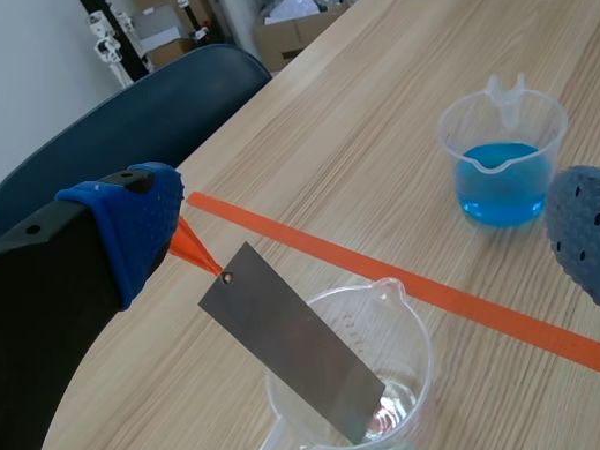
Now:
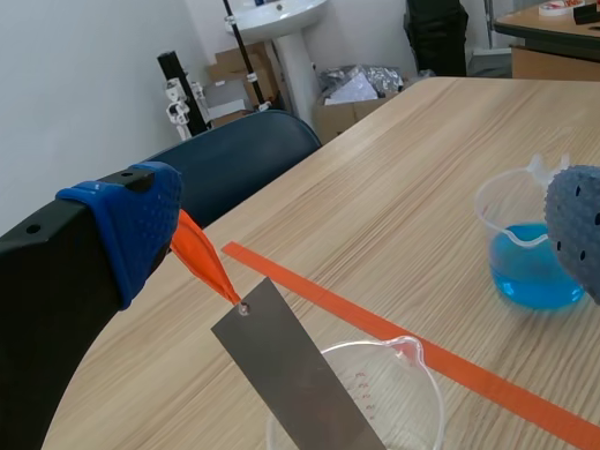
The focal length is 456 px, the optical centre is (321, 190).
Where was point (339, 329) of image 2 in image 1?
[317, 268]
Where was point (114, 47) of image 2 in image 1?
out of view
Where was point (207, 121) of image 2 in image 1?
[141, 55]
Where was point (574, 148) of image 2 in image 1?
[524, 58]
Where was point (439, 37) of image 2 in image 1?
out of view
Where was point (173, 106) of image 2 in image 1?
[102, 43]
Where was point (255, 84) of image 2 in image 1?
[187, 9]
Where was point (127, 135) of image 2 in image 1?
[57, 81]
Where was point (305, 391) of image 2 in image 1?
[297, 343]
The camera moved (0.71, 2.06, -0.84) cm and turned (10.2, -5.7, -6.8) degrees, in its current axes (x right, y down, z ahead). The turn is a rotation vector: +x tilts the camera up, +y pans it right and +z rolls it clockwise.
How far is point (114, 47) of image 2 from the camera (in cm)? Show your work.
Same point in image 1: out of view, so can't triangulate
Depth ≈ 165.8 cm
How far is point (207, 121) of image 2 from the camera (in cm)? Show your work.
Same point in image 1: (141, 55)
Lens distortion: small
Without the rotation = (141, 55) rotated by (-10.2, 5.7, 6.8) degrees = (209, 126)
Shift in y = 126 - 121 = 5 px, too small to triangulate
Depth ≈ 213.2 cm
